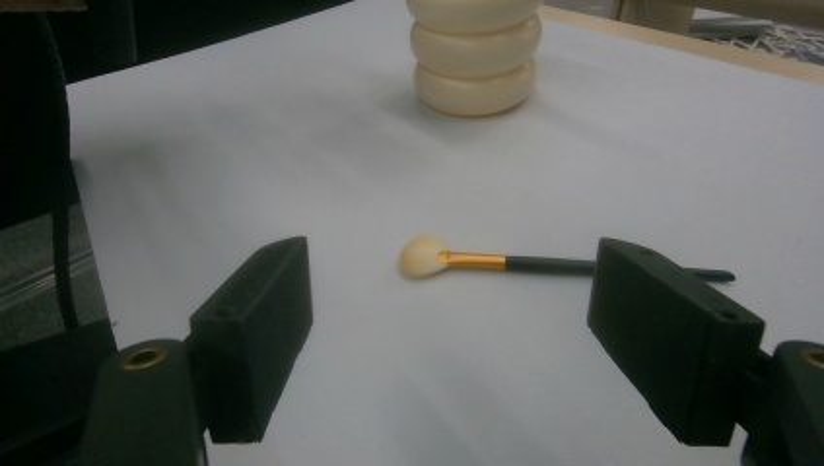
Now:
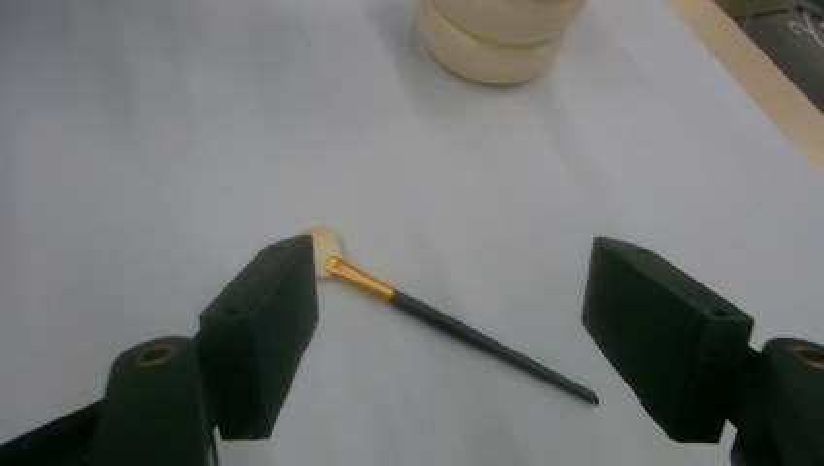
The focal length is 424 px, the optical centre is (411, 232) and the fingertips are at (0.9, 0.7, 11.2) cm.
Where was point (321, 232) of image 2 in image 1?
[423, 237]
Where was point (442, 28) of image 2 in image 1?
[438, 83]
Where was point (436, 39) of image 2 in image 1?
[436, 95]
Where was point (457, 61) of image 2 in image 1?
[460, 103]
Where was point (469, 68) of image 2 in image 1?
[469, 107]
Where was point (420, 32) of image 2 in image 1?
[420, 96]
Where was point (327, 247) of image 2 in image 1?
[433, 246]
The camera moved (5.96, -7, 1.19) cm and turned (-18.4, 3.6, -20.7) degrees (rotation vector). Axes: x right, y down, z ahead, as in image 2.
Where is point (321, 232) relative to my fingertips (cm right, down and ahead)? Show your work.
In image 1: (423, 237)
Lens distortion: small
With the camera's turn undone = (423, 237) rotated by (18.4, -3.6, 20.7) degrees = (419, 99)
Parallax in y = 99 - 232 = -133 px
Pixels from centre = 99 - 232 = -133 px
Depth = (focal length * move down - pixels from centre * move ahead) / parallax = (424 * (-7) - (-133) * 1.19) / (-133) = (-2968 - (-158.27)) / (-133) = -2809.73 / (-133) = 21.1 cm
Right of the camera = (x - centre x) * depth / focal length = (321 - 411) * 21.1 / 424 = -4.5 cm
Down from the camera = (y - centre y) * depth / focal length = (232 - 232) * 21.1 / 424 = 0.0 cm
Offset = (right, down, depth) - fingertips = (-4.5, 0.0, 21.1) - (0.9, 0.7, 11.2) = (-5.4, -0.7, 9.9) cm
Between the fingers? no
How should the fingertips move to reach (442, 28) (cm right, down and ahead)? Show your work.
In image 1: (438, 83)
Lens distortion: small
With the camera's turn undone = (438, 83) rotated by (18.4, -3.6, 20.7) degrees = (501, -72)
Parallax in y = -72 - 28 = -100 px
Pixels from centre = -72 - 232 = -304 px
Depth = (focal length * move down - pixels from centre * move ahead) / parallax = (424 * (-7) - (-304) * 1.19) / (-100) = (-2968 - (-361.76)) / (-100) = -2606.24 / (-100) = 26.1 cm
Right of the camera = (x - centre x) * depth / focal length = (442 - 411) * 26.1 / 424 = 1.9 cm
Down from the camera = (y - centre y) * depth / focal length = (28 - 232) * 26.1 / 424 = -12.6 cm
Offset = (right, down, depth) - fingertips = (1.9, -12.6, 26.1) - (0.9, 0.7, 11.2) = (1.0, -13.3, 14.9) cm
Between the fingers? no
